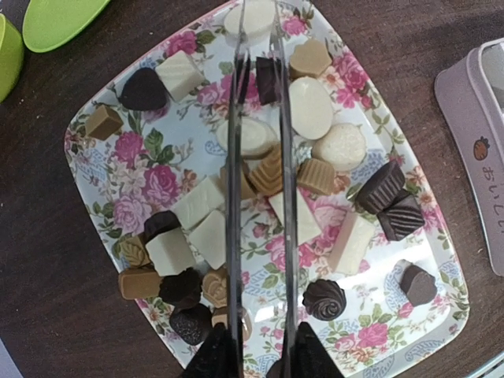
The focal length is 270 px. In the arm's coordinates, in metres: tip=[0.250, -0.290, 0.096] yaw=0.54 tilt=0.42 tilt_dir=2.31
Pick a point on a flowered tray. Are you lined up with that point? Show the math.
Flowered tray: at (130, 176)
Going straight down, the gripper lands at: (271, 275)
Gap right in the image ≈ -0.105 m
Gap up in the image ≈ 0.066 m
Image right, in the arm's axes = (cos(yaw), sin(yaw)) = (cos(0.54), sin(0.54)) = (0.858, 0.514)
Image up, in the arm's axes = (-sin(yaw), cos(yaw)) = (-0.514, 0.858)
Move = gap right × image right + gap up × image up = -0.105 × (0.858, 0.514) + 0.066 × (-0.514, 0.858) = (-0.124, 0.003) m
Target = tip + move = (0.250, -0.290) + (-0.124, 0.003) = (0.126, -0.287) m
Distance to move = √((-0.124)² + 0.003²) = 0.124 m
Lined up (within 0.02 m)? 0.124 ≥ 0.02, so no
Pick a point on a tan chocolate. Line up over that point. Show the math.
Tan chocolate: at (104, 122)
Going straight down, the gripper lands at: (271, 275)
Gap right in the image ≈ -0.116 m
Gap up in the image ≈ 0.104 m
Image right, in the arm's axes = (cos(yaw), sin(yaw)) = (cos(0.54), sin(0.54)) = (0.858, 0.514)
Image up, in the arm's axes = (-sin(yaw), cos(yaw)) = (-0.514, 0.858)
Move = gap right × image right + gap up × image up = -0.116 × (0.858, 0.514) + 0.104 × (-0.514, 0.858) = (-0.153, 0.030) m
Target = tip + move = (0.250, -0.290) + (-0.153, 0.030) = (0.097, -0.260) m
Distance to move = √((-0.153)² + 0.030²) = 0.156 m
Lined up before moving (within 0.02 m)? 0.156 ≥ 0.02, so no
